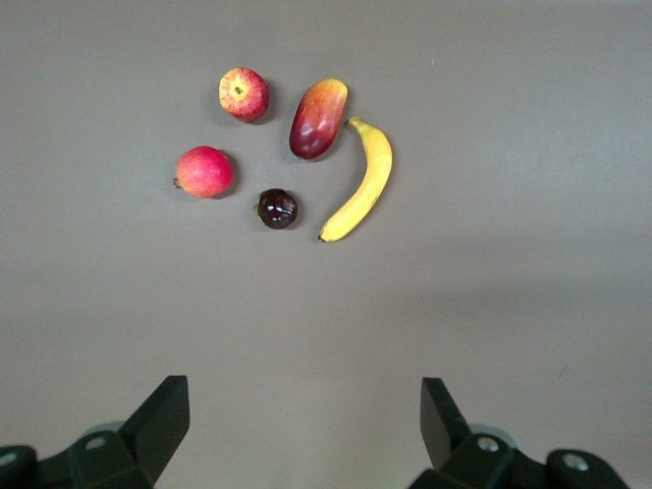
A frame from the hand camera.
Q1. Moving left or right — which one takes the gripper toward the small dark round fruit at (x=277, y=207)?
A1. Left.

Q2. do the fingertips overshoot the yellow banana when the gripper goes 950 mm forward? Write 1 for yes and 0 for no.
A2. 1

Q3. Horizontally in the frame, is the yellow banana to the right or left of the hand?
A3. Right.

